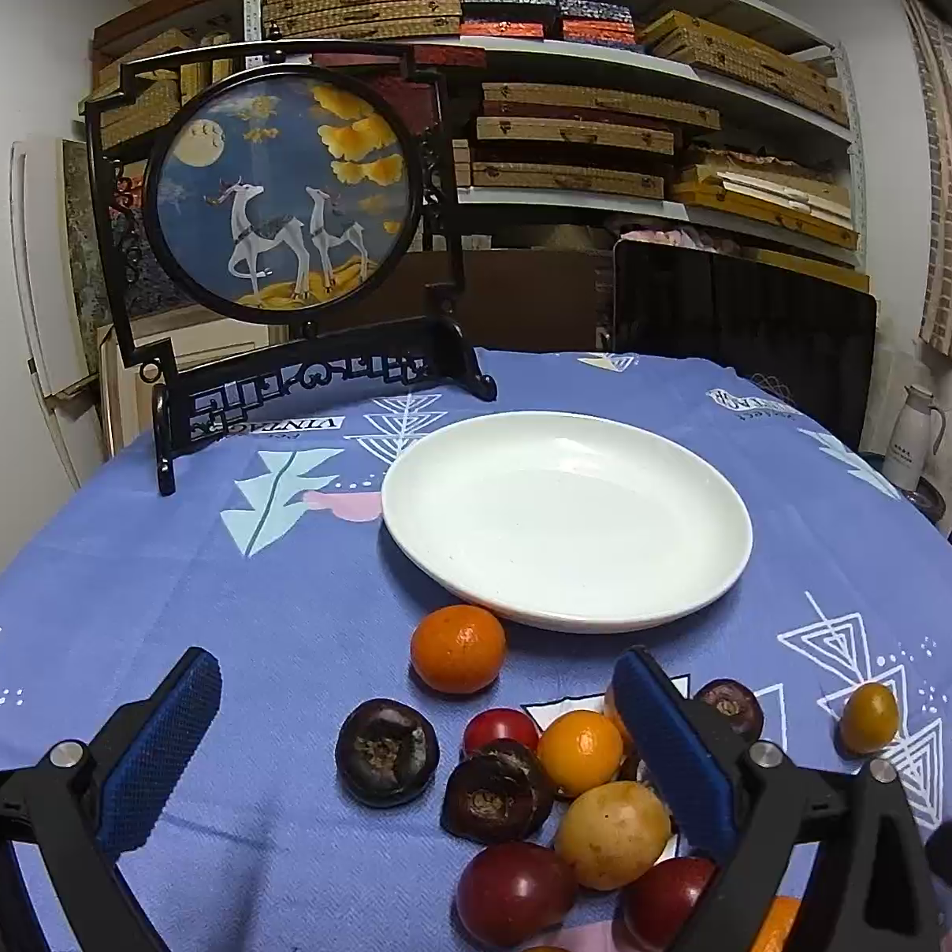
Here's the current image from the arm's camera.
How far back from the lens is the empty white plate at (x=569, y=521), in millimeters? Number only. 330
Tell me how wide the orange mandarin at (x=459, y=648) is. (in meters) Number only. 0.045
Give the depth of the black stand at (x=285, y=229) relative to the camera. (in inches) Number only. 16.8
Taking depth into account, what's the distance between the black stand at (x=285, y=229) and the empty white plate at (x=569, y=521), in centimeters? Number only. 40.0
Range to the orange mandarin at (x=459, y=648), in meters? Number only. 0.210
